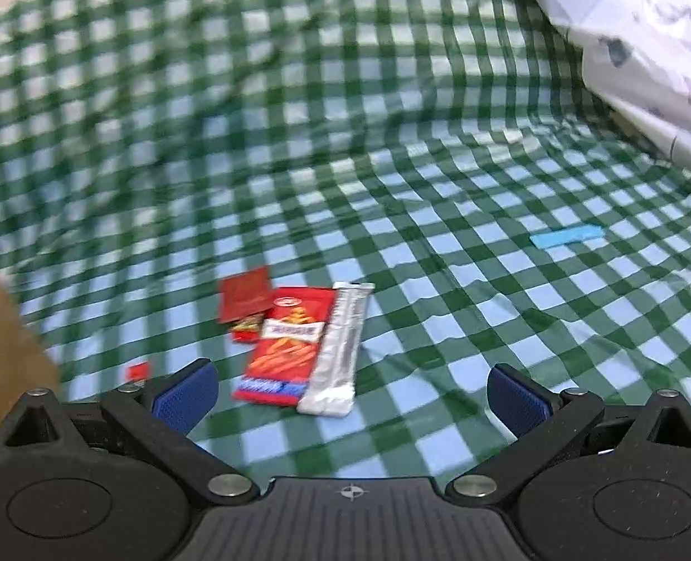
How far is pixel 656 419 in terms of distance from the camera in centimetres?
6.7

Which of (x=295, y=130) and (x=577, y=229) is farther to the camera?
(x=295, y=130)

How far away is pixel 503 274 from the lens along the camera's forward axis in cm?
40.6

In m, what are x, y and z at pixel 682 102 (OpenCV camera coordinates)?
(0.575, -0.298, 0.487)

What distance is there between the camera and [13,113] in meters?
0.44

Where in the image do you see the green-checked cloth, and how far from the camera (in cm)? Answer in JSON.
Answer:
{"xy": [468, 283], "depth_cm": 40.3}

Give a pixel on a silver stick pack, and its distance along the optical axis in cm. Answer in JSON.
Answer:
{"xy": [339, 349], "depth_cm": 35.1}

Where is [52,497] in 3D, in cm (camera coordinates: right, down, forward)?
(-4.5, 3.4, 4.5)

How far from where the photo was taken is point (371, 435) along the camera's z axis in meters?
0.29

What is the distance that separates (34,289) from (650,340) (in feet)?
2.47

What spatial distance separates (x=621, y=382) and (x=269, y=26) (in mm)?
607

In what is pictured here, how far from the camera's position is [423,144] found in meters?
0.62

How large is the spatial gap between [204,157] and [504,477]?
58.1 centimetres

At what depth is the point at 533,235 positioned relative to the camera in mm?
449

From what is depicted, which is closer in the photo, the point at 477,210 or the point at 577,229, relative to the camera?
the point at 577,229

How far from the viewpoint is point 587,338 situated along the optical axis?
1.064 feet

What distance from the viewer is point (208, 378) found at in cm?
12.0

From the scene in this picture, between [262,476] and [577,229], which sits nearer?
[262,476]

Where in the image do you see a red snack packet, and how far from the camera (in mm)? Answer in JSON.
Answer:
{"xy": [283, 354], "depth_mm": 354}

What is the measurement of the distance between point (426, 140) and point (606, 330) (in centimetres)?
41.9
